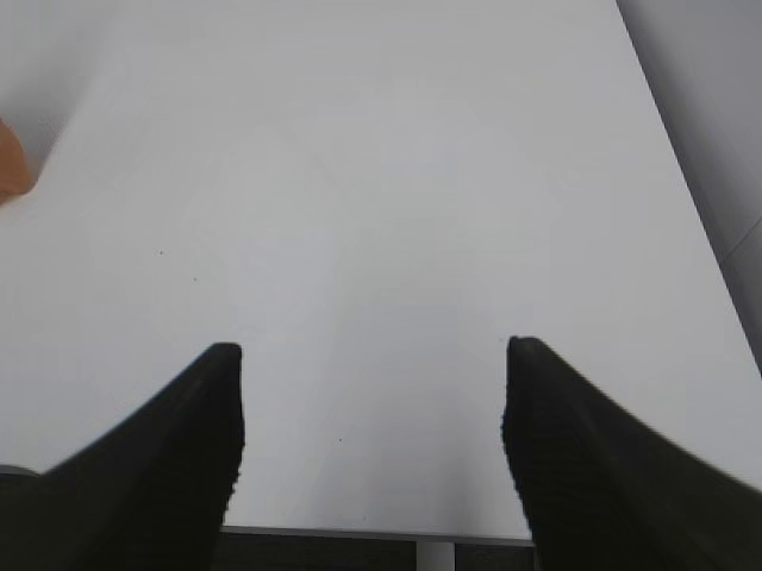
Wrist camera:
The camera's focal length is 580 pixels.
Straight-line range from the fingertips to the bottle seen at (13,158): 39 centimeters.
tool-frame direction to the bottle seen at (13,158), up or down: Down.
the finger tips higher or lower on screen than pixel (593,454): Higher.
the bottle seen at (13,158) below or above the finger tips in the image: Above.
